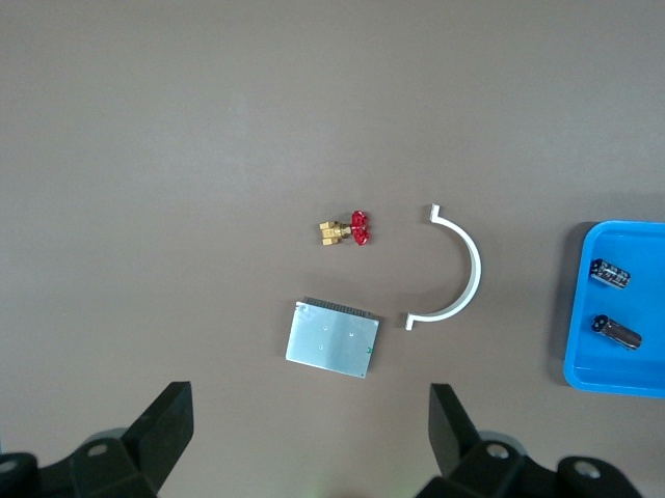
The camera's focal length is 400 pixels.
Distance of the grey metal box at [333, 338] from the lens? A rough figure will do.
I'd say 63 centimeters.

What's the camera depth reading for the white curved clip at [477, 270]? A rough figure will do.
I'd say 60 centimeters.

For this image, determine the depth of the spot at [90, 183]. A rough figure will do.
66 centimeters, roughly.

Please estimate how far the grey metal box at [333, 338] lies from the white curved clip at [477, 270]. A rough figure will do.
Best guess: 24 centimeters.

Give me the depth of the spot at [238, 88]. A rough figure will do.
Somewhere near 61 centimeters.

